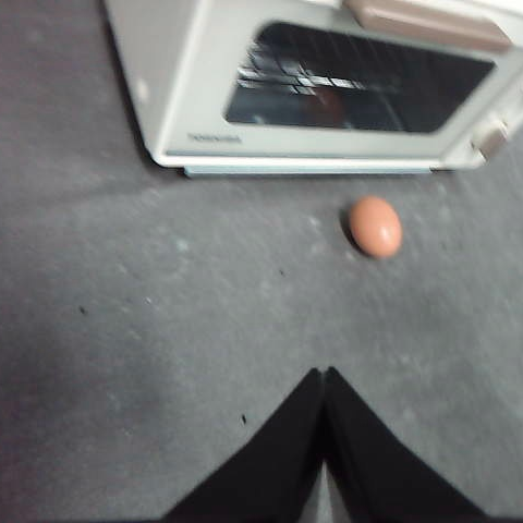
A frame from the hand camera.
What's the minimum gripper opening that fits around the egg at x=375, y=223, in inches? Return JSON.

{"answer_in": 1.9}

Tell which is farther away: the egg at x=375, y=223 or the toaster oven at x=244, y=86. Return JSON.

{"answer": "egg"}

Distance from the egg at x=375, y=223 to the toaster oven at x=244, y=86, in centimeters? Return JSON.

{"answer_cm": 17.1}

